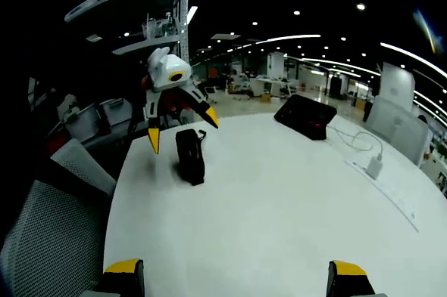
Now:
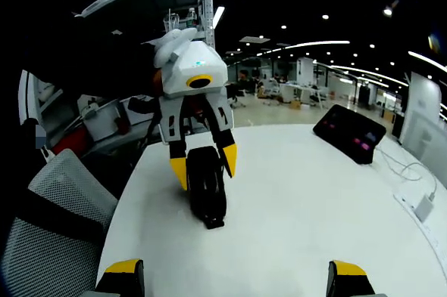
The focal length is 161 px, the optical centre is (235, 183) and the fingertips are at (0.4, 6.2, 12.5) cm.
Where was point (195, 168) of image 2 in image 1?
[181, 142]
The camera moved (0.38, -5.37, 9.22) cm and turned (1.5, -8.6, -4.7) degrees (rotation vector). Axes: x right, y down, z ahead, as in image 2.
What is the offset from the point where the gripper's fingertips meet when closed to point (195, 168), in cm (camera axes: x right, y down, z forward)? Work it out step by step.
Match in image 1: (181, 142)
Lens distortion: too large to triangulate
Depth by eye ≈ 21.1 cm
Right of the camera = (x - centre x) × depth / focal length = (195 - 235) × 21.1 / 161 = -5.2 cm
Down from the camera = (y - centre y) × depth / focal length = (168 - 183) × 21.1 / 161 = -2.0 cm
Offset = (right, down, depth) - fingertips = (-5.2, -2.0, 21.1) - (0.4, 6.2, 12.5) = (-5.6, -8.2, 8.6) cm
Would the fingertips close on that exact spot? no
